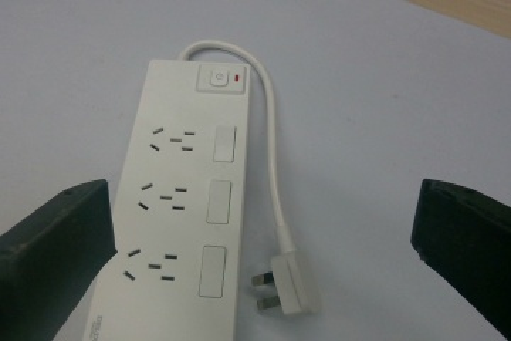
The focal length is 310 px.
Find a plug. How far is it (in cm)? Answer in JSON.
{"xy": [291, 276], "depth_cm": 17.7}
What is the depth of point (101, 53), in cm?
29.1
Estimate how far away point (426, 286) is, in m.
0.20
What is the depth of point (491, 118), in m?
0.26
